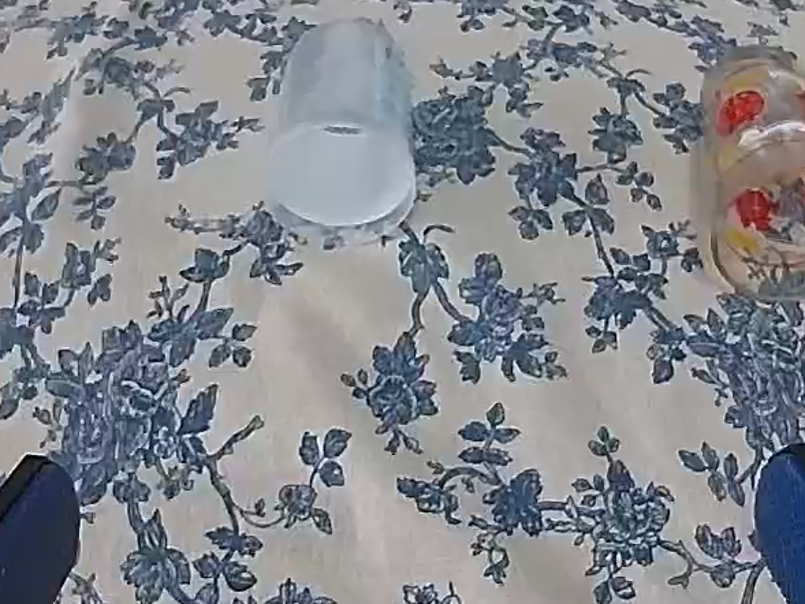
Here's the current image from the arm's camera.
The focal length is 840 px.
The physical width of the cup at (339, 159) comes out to 5 centimeters.
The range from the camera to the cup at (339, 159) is 32 centimeters.
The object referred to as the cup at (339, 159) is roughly 9 centimeters long.
